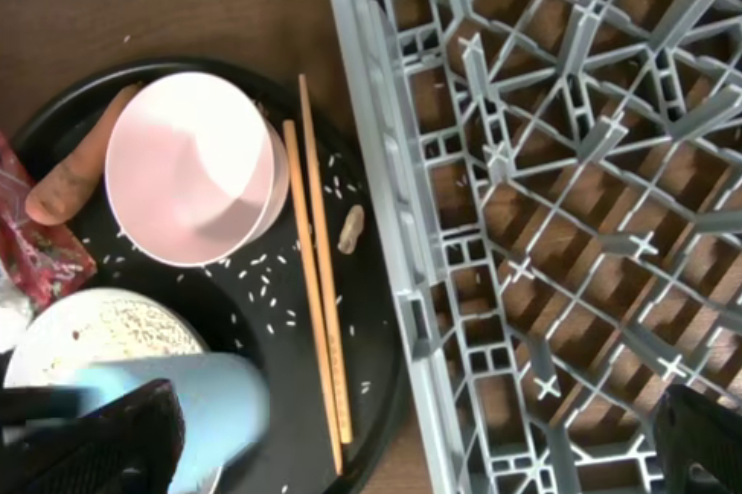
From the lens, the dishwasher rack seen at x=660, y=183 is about 287 millimeters away.
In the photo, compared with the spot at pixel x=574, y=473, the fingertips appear higher.
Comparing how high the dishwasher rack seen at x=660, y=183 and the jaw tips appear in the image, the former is higher.
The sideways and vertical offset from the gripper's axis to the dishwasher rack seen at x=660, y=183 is 144 millimeters right and 25 millimeters down.
